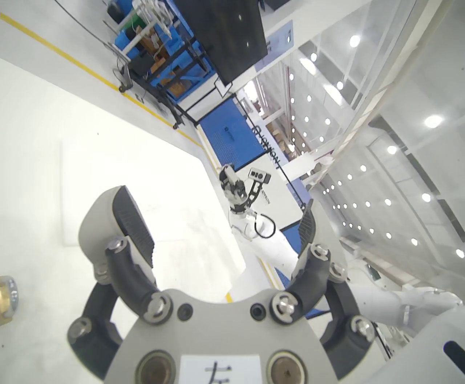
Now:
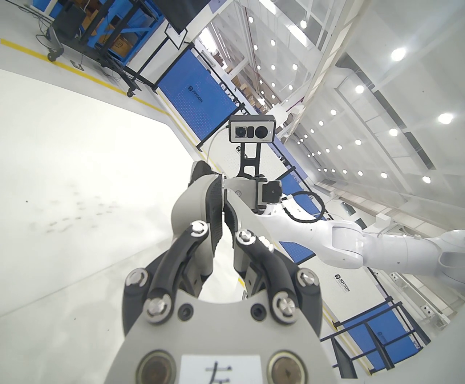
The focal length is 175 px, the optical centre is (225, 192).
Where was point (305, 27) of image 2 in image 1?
[341, 88]
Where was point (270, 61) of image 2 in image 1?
[304, 114]
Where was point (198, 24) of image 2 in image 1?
[243, 80]
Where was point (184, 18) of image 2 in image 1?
[233, 72]
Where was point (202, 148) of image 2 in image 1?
hidden
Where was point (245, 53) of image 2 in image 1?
[282, 104]
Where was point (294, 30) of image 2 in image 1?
[330, 90]
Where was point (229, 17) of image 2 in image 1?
[272, 73]
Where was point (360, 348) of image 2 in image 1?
out of view
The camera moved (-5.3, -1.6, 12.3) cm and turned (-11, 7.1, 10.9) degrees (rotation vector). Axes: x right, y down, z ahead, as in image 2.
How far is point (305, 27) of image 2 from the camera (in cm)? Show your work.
Same point in image 1: (341, 88)
Lens distortion: too large to triangulate
Depth by eye ≈ 400.0 cm
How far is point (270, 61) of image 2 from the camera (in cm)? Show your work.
Same point in image 1: (304, 114)
Lens distortion: small
Corrected for the turn = (304, 114) rotated by (11, -7.1, -10.9) degrees = (267, 61)
Parallax in x = 267 - 270 = -3 px, too small to triangulate
Depth by eye ≈ 583.4 cm
